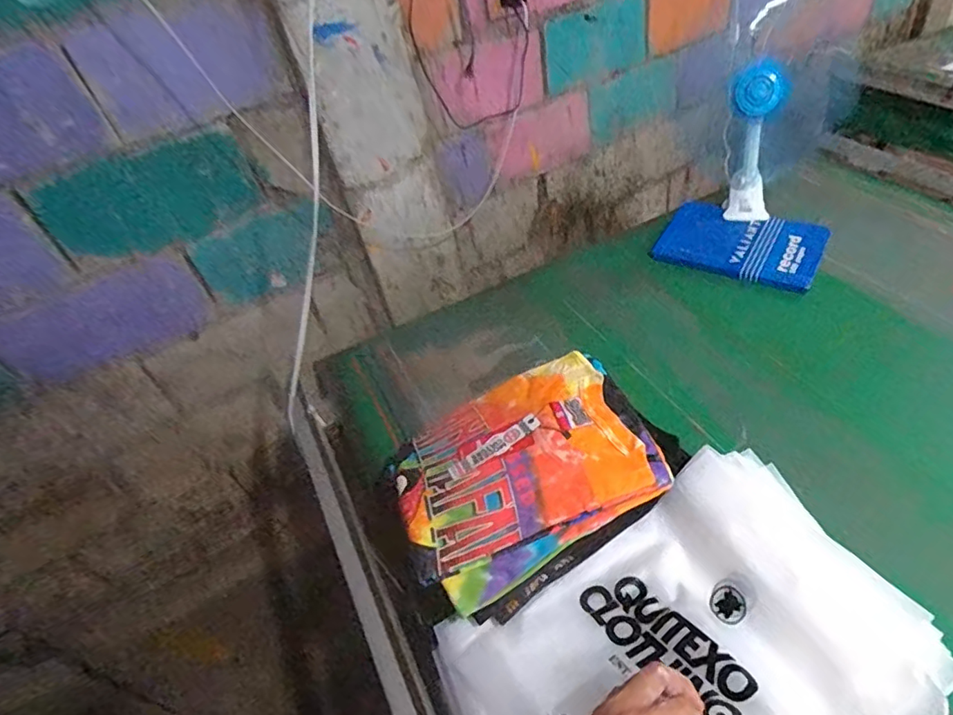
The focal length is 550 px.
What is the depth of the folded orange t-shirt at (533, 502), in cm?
63.0
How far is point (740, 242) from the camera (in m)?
1.030
